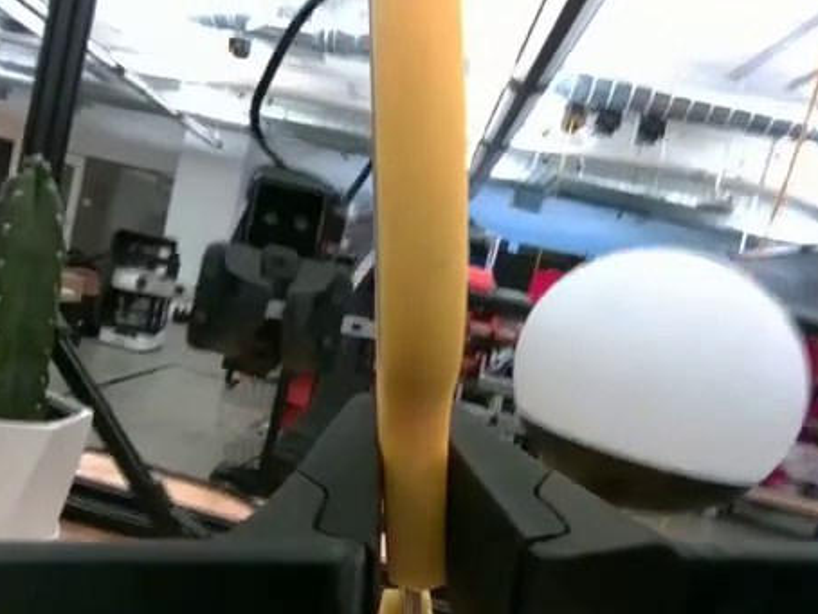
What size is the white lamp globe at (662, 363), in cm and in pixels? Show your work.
True size ≈ 18.5 cm
Edges: (662, 249), (662, 508)
Size in the image = 508 - 249 = 259 px
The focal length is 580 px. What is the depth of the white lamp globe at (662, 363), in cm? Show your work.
Distance = focal length * true size / size in the image = 580 * 18.5 / 259 = 41.4 cm
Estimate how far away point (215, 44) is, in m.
4.376
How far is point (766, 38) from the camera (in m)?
3.212
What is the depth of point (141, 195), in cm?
496.0
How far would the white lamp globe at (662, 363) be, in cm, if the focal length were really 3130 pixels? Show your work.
Distance = focal length * true size / size in the image = 3130 * 18.5 / 259 = 223.6 cm
